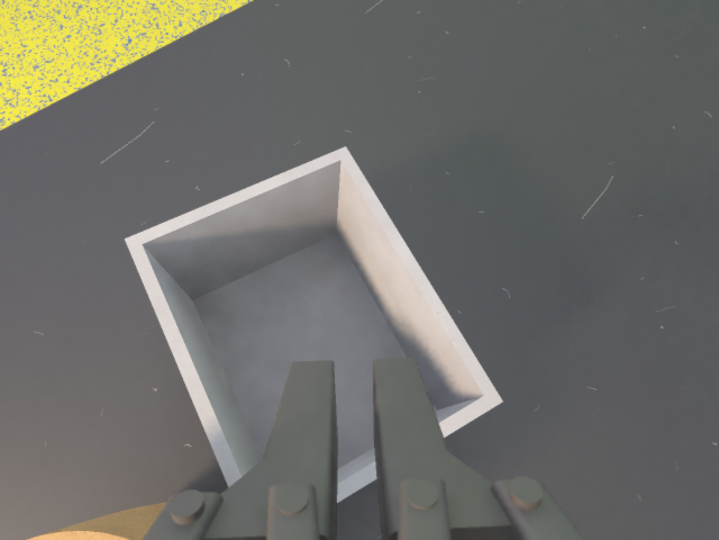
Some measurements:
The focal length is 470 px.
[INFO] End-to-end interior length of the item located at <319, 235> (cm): 11.3
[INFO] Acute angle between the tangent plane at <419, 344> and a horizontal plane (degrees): 90
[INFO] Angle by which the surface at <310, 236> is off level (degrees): 90
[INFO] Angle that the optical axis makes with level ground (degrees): 69
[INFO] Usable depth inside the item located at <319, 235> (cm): 7.7
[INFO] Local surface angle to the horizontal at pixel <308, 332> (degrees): 0
